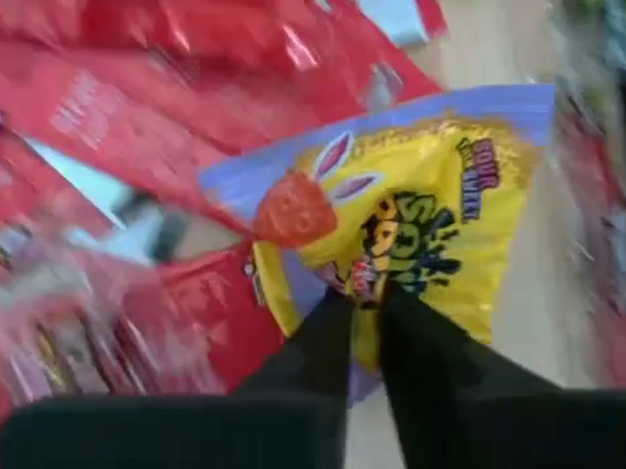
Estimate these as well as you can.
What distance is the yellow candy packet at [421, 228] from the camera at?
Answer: The estimated depth of the yellow candy packet at [421, 228] from the camera is 10.0 cm.
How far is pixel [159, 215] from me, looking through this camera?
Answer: Relative to the camera, pixel [159, 215] sits at a depth of 10.7 cm.
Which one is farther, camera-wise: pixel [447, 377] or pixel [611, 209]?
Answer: Between pixel [611, 209] and pixel [447, 377], the one that lies farther from the camera is pixel [611, 209].
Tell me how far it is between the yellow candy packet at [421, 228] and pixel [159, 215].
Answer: The real-world distance between the yellow candy packet at [421, 228] and pixel [159, 215] is approximately 6.5 cm.
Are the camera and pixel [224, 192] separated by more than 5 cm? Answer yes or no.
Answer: yes
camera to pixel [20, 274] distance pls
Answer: Looking through the camera, pixel [20, 274] is about 10.3 cm away.
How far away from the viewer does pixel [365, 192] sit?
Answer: In this image, the depth of pixel [365, 192] is roughly 9.5 cm.
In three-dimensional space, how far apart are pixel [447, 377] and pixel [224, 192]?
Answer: The distance separating pixel [447, 377] and pixel [224, 192] is roughly 6.7 cm.
